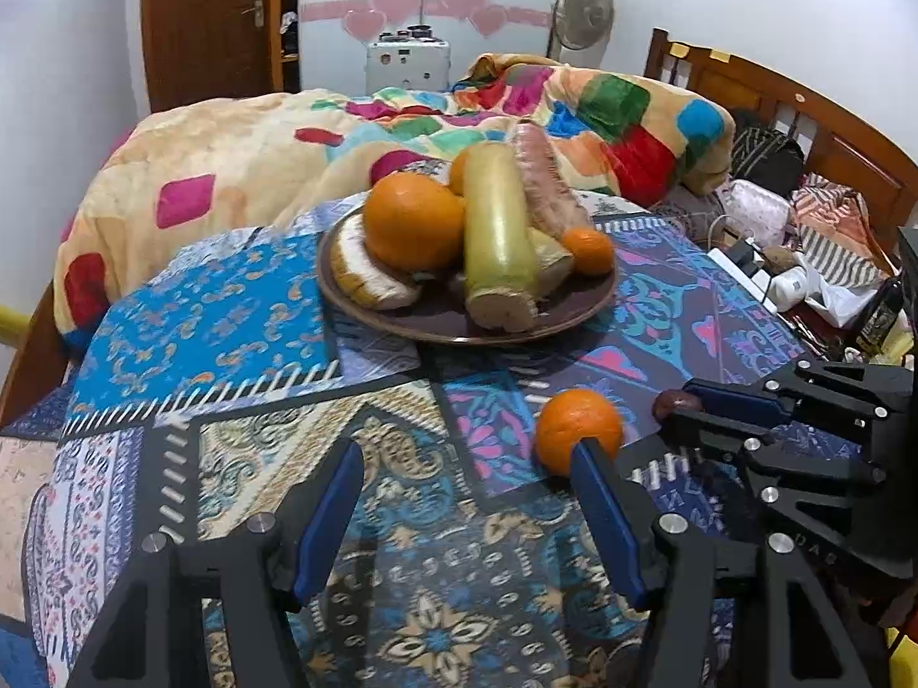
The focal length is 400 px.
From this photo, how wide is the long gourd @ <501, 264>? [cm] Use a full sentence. To grasp the long gourd @ <501, 264>, the gripper must open about 3.1 cm.
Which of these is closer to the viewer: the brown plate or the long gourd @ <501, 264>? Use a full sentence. Between the brown plate and the long gourd @ <501, 264>, the one more in the foreground is the long gourd.
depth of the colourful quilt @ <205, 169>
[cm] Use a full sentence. The colourful quilt @ <205, 169> sits 42.8 cm from the camera.
